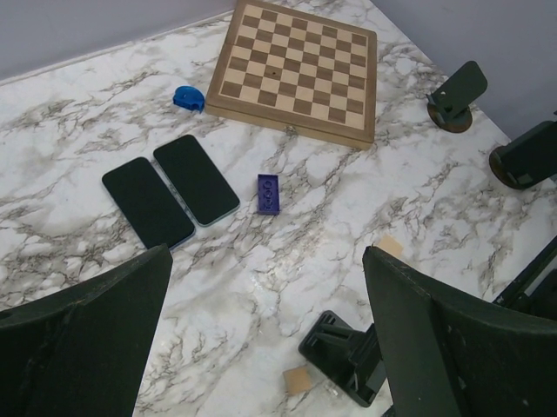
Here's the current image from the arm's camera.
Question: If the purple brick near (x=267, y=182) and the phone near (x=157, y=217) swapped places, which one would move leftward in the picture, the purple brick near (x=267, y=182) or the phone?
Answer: The purple brick

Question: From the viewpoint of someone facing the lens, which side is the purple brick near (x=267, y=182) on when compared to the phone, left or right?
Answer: Left

